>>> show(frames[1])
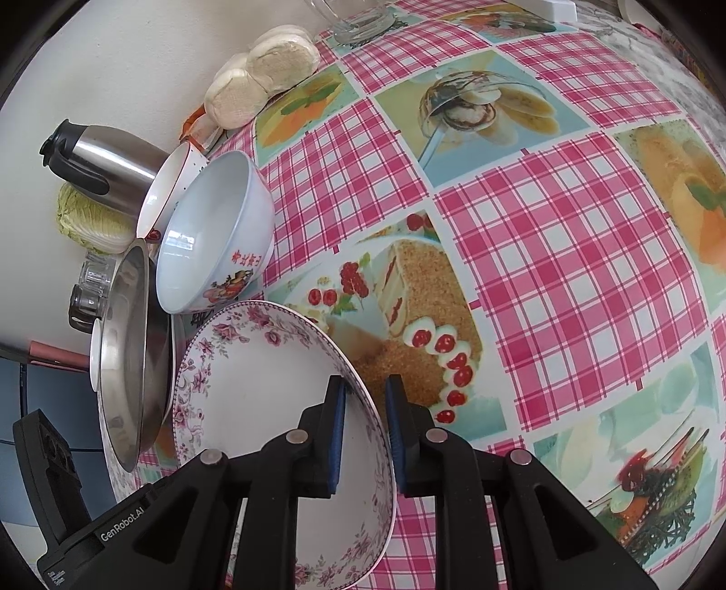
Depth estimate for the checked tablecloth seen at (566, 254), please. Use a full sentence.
The checked tablecloth seen at (566, 254) lies at roughly 9.8 centimeters from the camera.
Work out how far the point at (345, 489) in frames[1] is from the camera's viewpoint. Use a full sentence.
The point at (345, 489) in frames[1] sits 12.1 centimeters from the camera.
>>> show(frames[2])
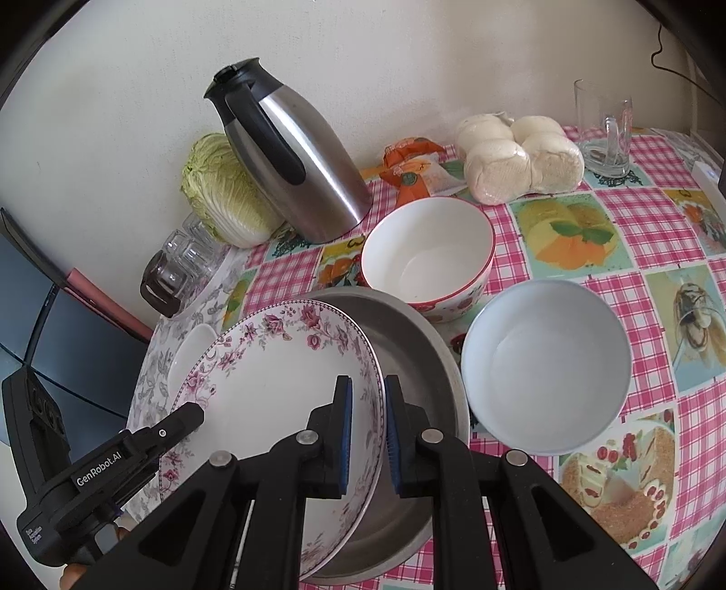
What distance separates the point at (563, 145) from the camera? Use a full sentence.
Looking through the camera, the point at (563, 145) is about 18.8 centimeters away.
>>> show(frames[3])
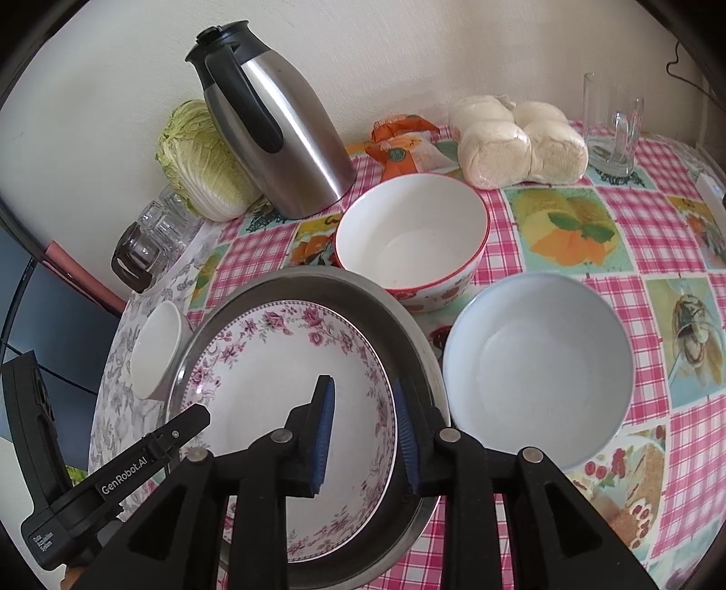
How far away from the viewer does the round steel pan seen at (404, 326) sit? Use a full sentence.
In camera coordinates, the round steel pan seen at (404, 326) has a depth of 14.9 centimeters.
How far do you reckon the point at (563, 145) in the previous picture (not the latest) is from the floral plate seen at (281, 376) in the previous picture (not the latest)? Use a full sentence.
A string stretched from the point at (563, 145) in the previous picture (not the latest) to the floral plate seen at (281, 376) in the previous picture (not the latest) would measure 33.8 centimeters.
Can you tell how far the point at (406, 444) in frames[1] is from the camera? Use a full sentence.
In camera coordinates, the point at (406, 444) in frames[1] has a depth of 7.7 centimeters.
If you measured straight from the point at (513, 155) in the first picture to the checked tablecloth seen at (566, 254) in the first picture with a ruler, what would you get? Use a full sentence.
A string stretched from the point at (513, 155) in the first picture to the checked tablecloth seen at (566, 254) in the first picture would measure 6.2 centimeters.
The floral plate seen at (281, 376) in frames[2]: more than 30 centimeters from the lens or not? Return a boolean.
False
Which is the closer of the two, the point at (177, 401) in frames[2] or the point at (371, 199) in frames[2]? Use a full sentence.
The nearer to the camera, of the point at (177, 401) in frames[2] and the point at (371, 199) in frames[2], is the point at (177, 401) in frames[2].
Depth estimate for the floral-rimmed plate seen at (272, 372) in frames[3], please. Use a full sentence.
The depth of the floral-rimmed plate seen at (272, 372) in frames[3] is 20.7 centimeters.
